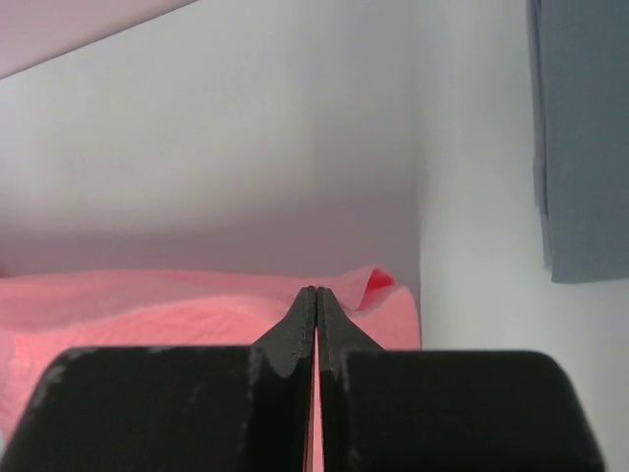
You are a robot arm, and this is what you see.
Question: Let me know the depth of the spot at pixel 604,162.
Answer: 19.9cm

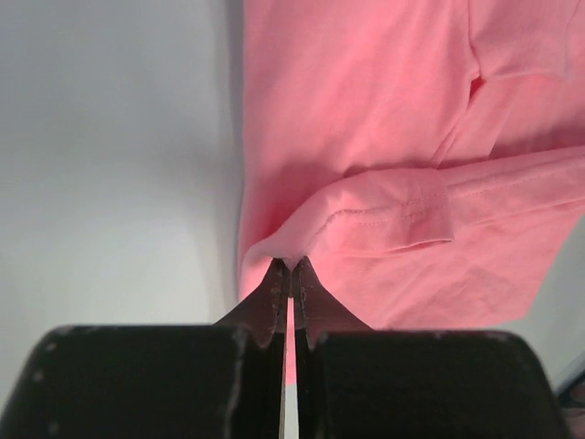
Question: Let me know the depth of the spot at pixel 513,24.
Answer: 13.2cm

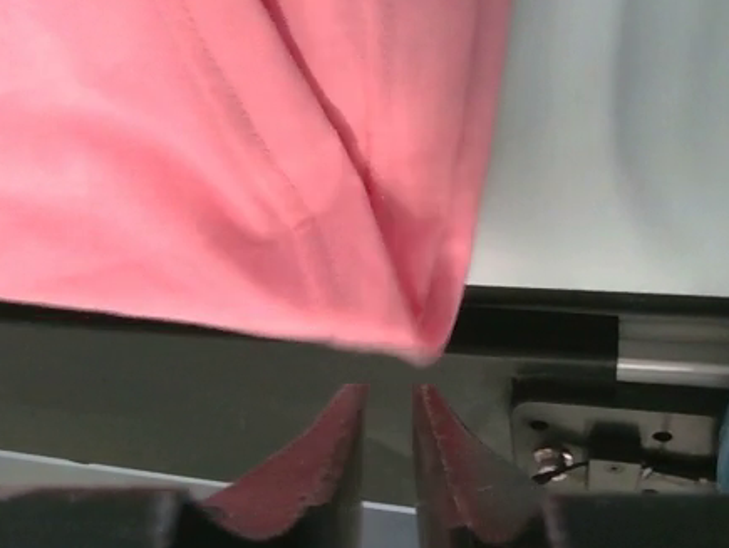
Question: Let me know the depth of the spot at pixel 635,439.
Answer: 21.4cm

